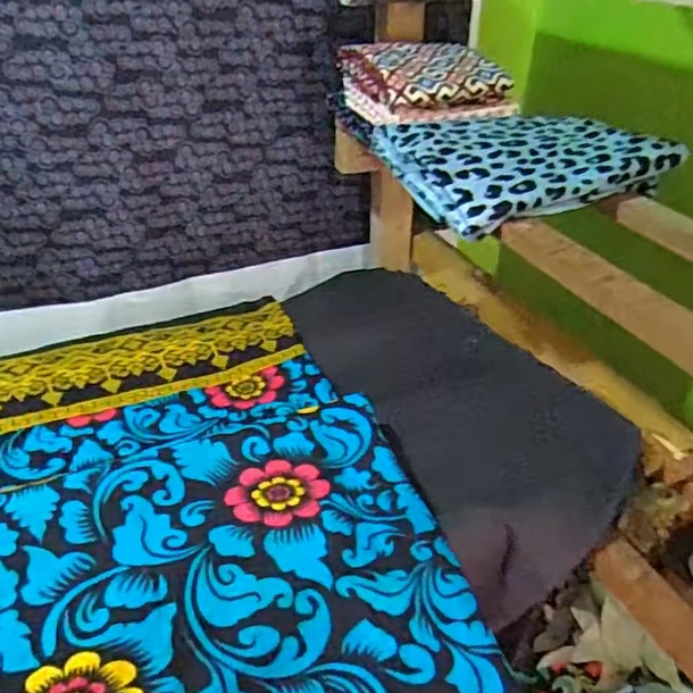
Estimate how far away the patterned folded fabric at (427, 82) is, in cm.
80.5
